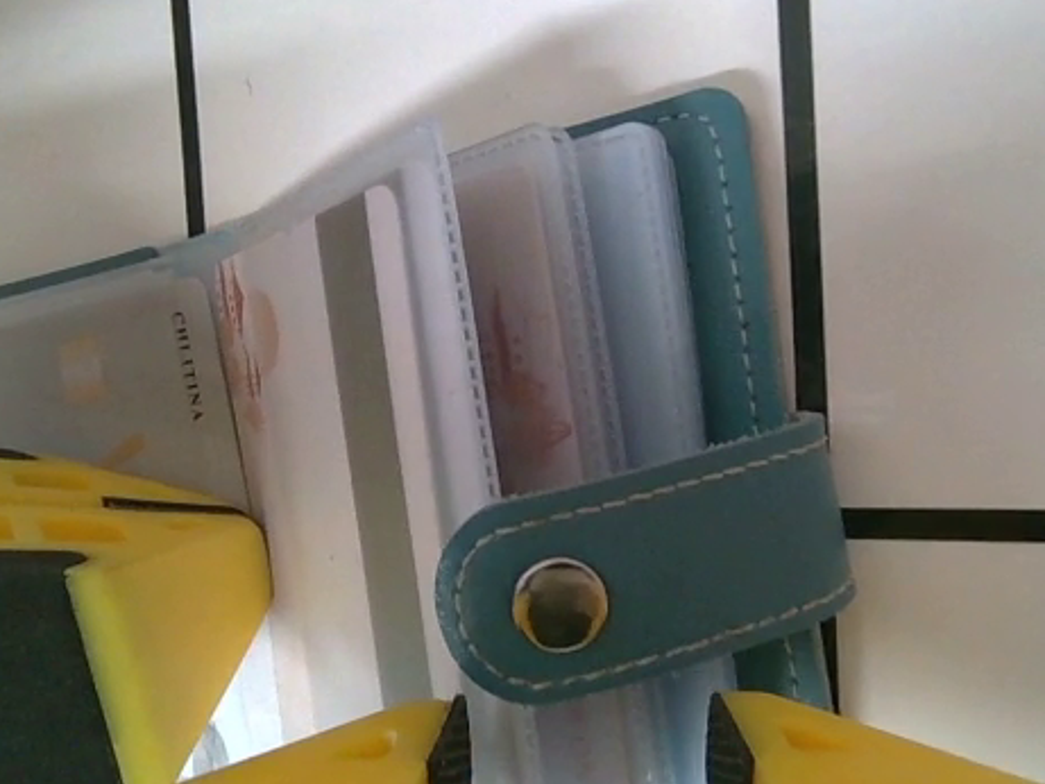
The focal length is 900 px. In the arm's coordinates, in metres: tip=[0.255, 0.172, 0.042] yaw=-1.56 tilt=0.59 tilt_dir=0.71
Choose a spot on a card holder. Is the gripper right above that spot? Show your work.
Card holder: at (740, 268)
Where the gripper would land: (641, 692)
Error right in the image ≈ 0.011 m
Error up in the image ≈ 0.052 m
Image right, in the arm's axes = (cos(yaw), sin(yaw)) = (cos(-1.56), sin(-1.56)) = (0.011, -1.000)
Image up, in the arm's axes = (-sin(yaw), cos(yaw)) = (1.000, 0.011)
Move = error right × image right + error up × image up = 0.011 × (0.011, -1.000) + 0.052 × (1.000, 0.011) = (0.052, -0.010) m
New position = tip + move = (0.255, 0.172) + (0.052, -0.010) = (0.307, 0.162) m
Distance to move = √(0.052² + (-0.010)²) = 0.053 m
Lined up (within 0.02 m)? 0.053 ≥ 0.02, so no
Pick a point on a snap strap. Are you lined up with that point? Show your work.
Snap strap: at (649, 576)
Where the gripper would land: (641, 692)
Error right in the image ≈ 0.004 m
Error up in the image ≈ 0.017 m
Image right, in the arm's axes = (cos(yaw), sin(yaw)) = (cos(-1.56), sin(-1.56)) = (0.011, -1.000)
Image up, in the arm's axes = (-sin(yaw), cos(yaw)) = (1.000, 0.011)
Move = error right × image right + error up × image up = 0.004 × (0.011, -1.000) + 0.017 × (1.000, 0.011) = (0.017, -0.004) m
New position = tip + move = (0.255, 0.172) + (0.017, -0.004) = (0.272, 0.168) m
Distance to move = √(0.017² + (-0.004)²) = 0.017 m
Lined up (within 0.02 m)? 0.017 < 0.02, so yes
